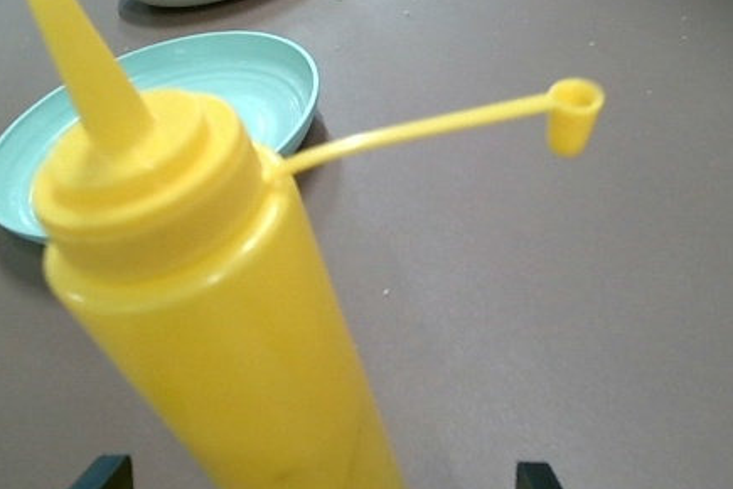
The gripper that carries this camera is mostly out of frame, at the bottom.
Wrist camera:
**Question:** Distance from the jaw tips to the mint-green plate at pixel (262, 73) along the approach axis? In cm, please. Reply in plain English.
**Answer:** 26.7 centimetres ahead.

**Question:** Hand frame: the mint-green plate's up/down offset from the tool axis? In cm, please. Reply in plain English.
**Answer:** Target offset 13.4 centimetres up.

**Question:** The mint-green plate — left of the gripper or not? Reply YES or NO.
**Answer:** YES

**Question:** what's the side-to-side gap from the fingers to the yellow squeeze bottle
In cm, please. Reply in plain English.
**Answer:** Around 1.9 centimetres to the left.

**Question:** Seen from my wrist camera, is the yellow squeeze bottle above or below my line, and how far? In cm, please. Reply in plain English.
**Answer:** I'd say 6.3 centimetres up.

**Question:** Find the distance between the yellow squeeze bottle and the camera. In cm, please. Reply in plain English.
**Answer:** Somewhere near 10.0 centimetres.

